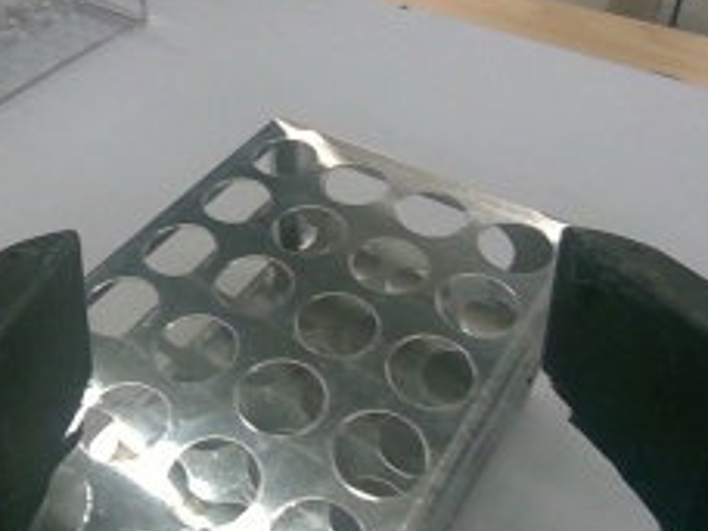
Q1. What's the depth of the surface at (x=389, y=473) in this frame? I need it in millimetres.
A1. Approx. 133 millimetres

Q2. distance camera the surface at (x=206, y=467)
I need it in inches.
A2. Approx. 5.1 inches

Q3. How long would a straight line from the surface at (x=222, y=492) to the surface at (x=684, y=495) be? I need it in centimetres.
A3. Approx. 7.9 centimetres

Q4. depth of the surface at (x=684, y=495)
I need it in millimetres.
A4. Approx. 82 millimetres

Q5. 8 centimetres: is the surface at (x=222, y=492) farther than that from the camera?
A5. Yep

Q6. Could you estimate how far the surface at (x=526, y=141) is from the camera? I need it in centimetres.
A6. Approx. 33.6 centimetres

